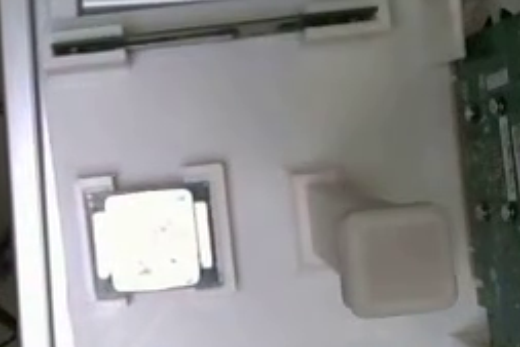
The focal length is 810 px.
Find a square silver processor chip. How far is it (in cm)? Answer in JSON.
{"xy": [151, 237], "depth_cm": 34.6}
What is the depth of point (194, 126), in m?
0.36
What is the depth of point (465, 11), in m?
0.32
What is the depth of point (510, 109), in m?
0.30
